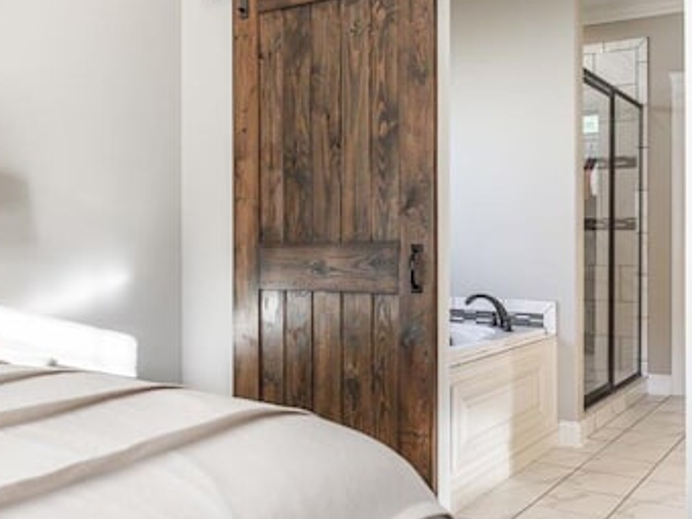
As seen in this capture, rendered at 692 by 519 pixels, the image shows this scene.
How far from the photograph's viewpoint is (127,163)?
321 cm

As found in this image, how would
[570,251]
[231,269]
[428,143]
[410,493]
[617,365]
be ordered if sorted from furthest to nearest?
[617,365] > [570,251] > [231,269] > [428,143] > [410,493]

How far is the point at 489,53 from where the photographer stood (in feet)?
14.3

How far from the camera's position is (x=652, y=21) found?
540 cm

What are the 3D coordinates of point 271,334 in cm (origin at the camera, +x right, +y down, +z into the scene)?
(-29, 30, 312)

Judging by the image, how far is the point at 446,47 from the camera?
2.80 m

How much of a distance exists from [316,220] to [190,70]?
99cm

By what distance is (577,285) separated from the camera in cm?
419

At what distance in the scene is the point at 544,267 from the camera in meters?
4.24

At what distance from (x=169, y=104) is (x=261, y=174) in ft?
1.94

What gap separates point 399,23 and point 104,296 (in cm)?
155

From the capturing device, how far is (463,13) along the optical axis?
4444 millimetres

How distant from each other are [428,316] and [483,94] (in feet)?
6.80

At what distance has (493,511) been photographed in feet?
10.3

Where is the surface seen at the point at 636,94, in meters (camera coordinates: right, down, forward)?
(2.04, -1.16, 5.45)

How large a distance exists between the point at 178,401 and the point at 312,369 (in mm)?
1939

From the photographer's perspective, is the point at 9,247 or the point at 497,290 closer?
the point at 9,247

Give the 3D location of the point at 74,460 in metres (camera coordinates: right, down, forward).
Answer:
(-0.28, 0.21, 0.81)

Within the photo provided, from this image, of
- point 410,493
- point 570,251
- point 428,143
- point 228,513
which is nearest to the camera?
point 228,513

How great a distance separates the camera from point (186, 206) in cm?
344

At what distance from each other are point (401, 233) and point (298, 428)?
178 centimetres

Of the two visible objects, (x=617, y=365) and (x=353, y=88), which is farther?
(x=617, y=365)
